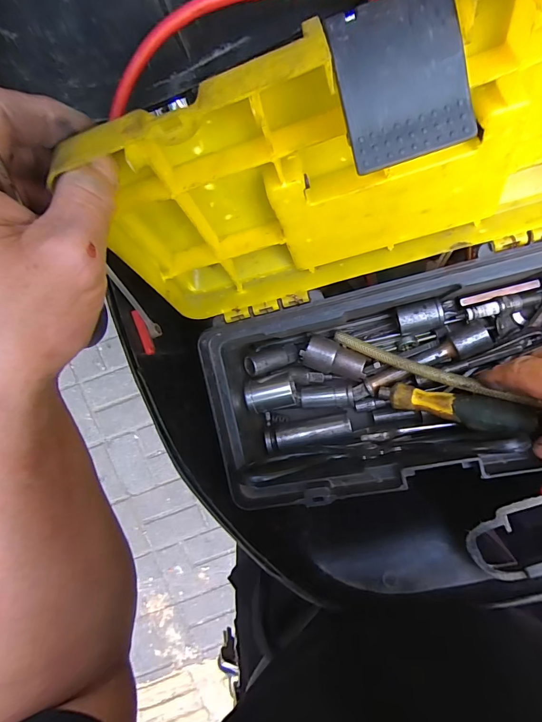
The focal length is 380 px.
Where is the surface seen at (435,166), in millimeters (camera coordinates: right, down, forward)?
(88, -103, 201)

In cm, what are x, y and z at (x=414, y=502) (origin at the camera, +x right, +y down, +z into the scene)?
(12.2, 12.1, 32.2)

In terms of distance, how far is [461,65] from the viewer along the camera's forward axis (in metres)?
0.134

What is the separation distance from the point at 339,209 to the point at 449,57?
89 mm

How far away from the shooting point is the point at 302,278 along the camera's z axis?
269 mm

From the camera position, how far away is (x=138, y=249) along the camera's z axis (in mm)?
230

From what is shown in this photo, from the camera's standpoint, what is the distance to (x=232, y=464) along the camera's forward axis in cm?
29.9

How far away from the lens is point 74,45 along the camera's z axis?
0.242 m

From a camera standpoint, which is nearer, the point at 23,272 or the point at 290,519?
the point at 23,272

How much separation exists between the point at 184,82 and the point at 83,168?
135 mm

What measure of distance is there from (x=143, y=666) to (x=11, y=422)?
1437 millimetres

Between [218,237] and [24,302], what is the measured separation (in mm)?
137

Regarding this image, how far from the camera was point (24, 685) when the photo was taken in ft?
0.612

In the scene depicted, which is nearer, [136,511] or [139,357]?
[139,357]

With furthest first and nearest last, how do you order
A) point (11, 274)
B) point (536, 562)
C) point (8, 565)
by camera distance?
point (536, 562), point (8, 565), point (11, 274)

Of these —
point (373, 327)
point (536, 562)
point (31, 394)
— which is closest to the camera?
point (31, 394)

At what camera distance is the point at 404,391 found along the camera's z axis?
1.010ft

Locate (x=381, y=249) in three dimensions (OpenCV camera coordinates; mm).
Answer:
(75, -76, 256)

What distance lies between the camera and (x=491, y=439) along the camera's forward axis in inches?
9.89

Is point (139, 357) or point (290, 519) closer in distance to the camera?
point (139, 357)

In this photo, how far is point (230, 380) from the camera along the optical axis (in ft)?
1.000

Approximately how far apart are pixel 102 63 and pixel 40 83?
0.136 feet

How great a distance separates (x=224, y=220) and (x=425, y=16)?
137 millimetres
